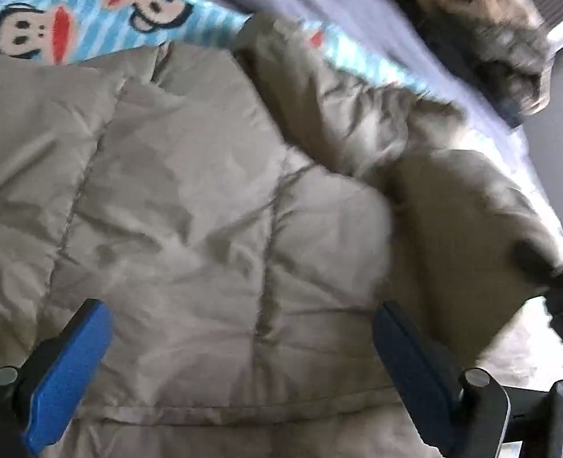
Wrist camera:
Find the distance between the beige quilted puffer jacket at pixel (178,187) and the camera.
Depth: 16.3 cm.
Find the distance between point (255,42) and the camera.
Depth: 23.2 cm.
Find the distance between point (256,289) and the camera.
Depth: 17.5 cm.
Find the distance between point (396,373) and the camera.
Depth: 9.8 cm.
Find the distance between point (29,97) and the camera.
Depth: 13.1 cm.
Find the distance between point (126,140) and the camera.
Depth: 15.2 cm.
